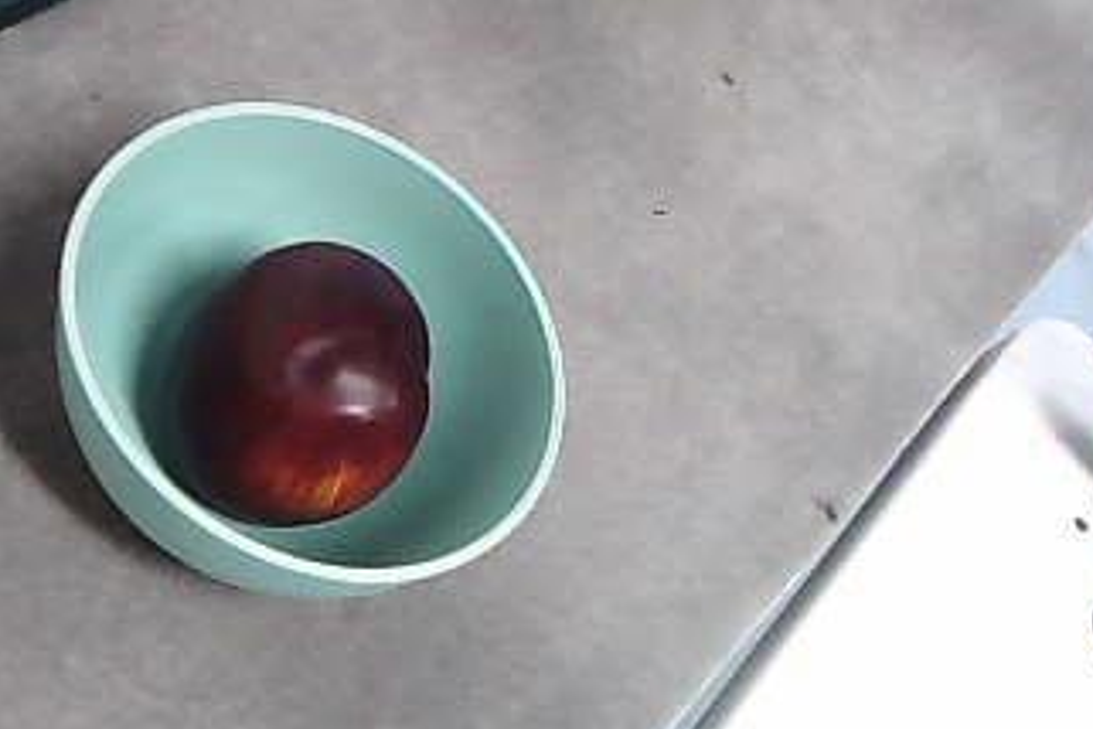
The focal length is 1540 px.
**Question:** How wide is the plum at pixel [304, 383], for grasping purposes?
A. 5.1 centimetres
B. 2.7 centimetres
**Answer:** A.

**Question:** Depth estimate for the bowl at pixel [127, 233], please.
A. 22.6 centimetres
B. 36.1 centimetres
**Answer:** B.

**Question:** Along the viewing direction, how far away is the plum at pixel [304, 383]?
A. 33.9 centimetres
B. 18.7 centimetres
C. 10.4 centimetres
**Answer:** A.

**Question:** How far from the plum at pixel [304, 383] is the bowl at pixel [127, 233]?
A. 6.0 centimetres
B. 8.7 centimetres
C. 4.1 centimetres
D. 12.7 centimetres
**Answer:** A.

